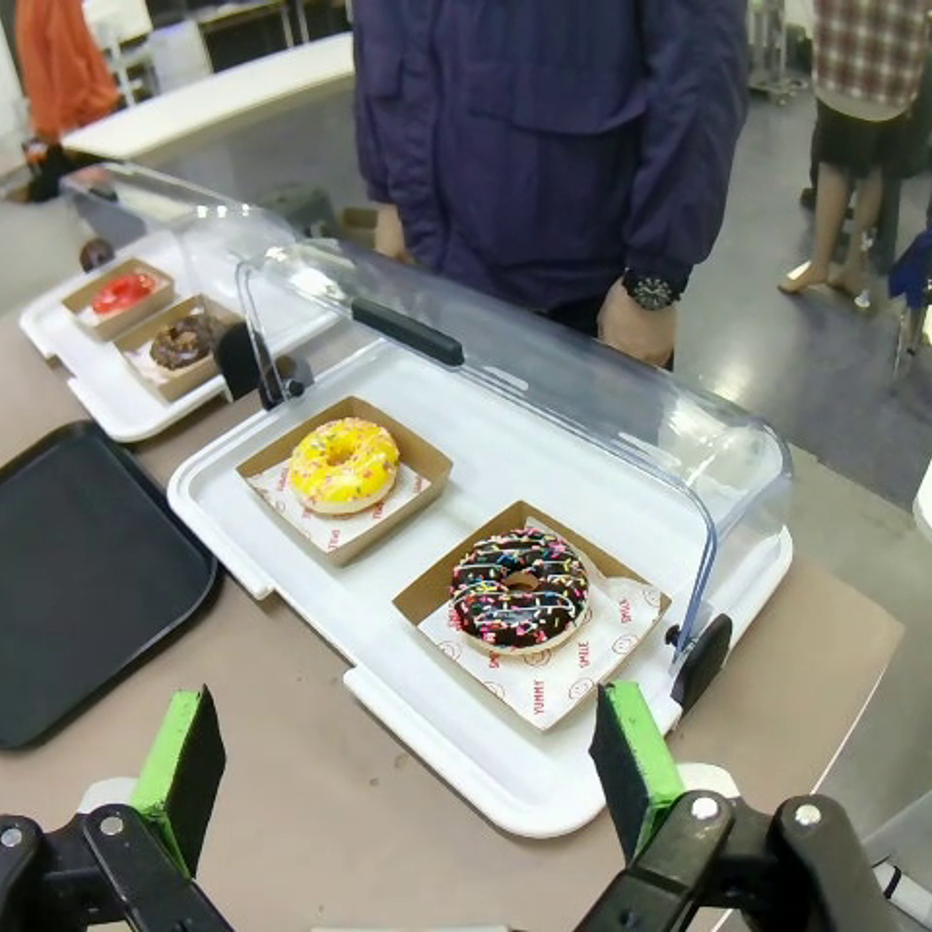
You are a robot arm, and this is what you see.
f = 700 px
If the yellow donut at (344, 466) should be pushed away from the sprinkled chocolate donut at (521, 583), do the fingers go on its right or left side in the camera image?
Right.
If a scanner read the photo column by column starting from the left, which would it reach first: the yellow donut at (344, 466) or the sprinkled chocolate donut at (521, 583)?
The yellow donut.
